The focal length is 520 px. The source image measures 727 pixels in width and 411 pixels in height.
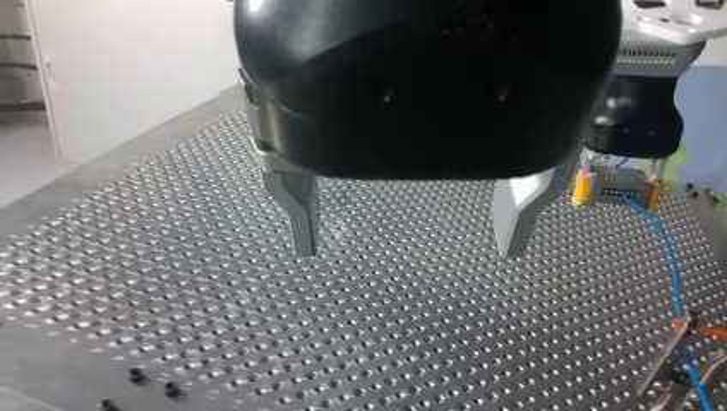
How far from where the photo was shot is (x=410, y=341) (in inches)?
18.16

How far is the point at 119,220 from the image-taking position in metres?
0.55

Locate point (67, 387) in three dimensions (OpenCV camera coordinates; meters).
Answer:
(-0.215, 0.119, 0.372)

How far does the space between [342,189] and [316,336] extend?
0.875 feet

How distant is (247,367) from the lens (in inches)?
16.35

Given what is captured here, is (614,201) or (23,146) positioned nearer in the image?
(614,201)

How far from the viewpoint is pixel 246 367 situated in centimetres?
41.4

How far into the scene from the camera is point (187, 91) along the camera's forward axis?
164.5 cm

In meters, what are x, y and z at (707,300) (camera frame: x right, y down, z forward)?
(0.377, 0.088, 0.583)

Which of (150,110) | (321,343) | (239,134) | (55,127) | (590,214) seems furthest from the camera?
(55,127)

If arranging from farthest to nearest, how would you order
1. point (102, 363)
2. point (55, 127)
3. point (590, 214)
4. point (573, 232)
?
point (55, 127) > point (590, 214) > point (573, 232) > point (102, 363)

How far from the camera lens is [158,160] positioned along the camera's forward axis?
0.67 metres

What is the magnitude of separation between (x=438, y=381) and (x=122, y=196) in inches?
15.83

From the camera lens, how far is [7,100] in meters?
2.09

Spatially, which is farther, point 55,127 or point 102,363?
point 55,127

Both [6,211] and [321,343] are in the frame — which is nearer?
[321,343]

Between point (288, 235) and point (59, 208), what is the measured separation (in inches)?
9.48

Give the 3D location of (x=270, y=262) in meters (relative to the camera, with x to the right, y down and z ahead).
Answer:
(-0.100, 0.042, 0.526)

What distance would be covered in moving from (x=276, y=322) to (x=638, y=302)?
1.255 ft

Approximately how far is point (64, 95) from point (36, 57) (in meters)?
0.14

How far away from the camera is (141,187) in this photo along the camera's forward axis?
0.61 m

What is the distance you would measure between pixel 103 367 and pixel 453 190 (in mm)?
478

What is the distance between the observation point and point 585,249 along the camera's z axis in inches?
25.10
